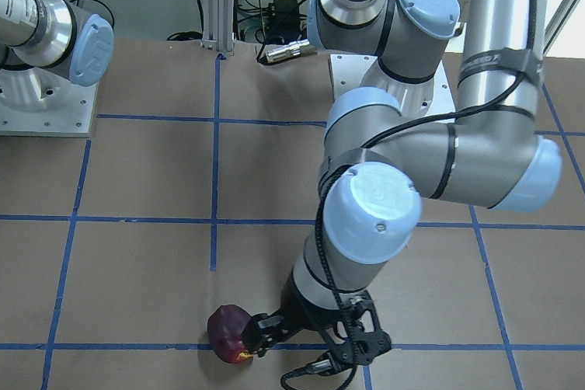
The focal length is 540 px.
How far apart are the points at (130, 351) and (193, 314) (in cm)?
11.6
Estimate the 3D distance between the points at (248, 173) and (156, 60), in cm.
35.8
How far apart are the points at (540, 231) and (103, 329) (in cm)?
79.1
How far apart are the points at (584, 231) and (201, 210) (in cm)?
70.3
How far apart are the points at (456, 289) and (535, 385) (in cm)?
19.2
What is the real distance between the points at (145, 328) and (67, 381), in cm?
14.0
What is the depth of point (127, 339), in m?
0.852
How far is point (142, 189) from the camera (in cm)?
100.0
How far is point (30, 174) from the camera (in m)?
1.002
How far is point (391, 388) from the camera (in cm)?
83.2
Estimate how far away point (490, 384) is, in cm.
84.0
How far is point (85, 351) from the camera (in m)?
0.841
